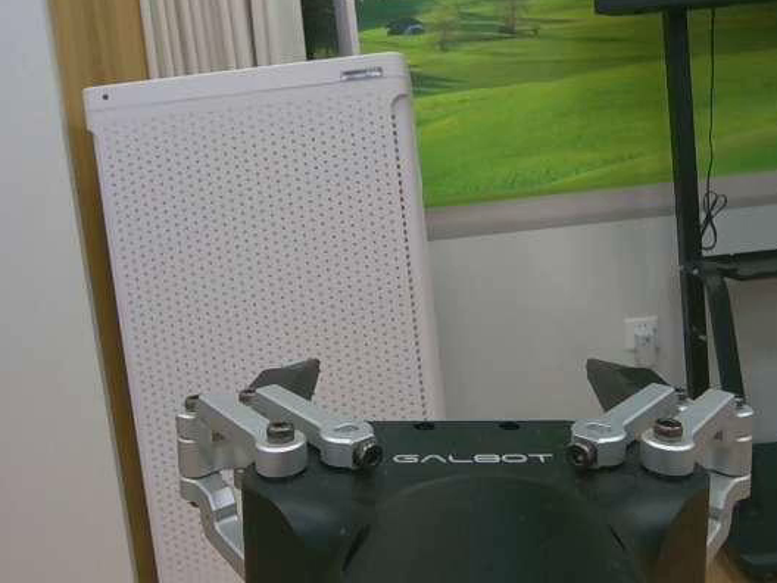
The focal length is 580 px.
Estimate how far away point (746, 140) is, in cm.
143.7
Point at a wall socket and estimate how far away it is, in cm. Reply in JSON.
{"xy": [639, 329], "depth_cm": 149.2}
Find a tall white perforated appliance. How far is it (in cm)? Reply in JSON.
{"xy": [264, 196], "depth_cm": 98.2}
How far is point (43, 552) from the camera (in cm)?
110.6
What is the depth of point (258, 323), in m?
1.004
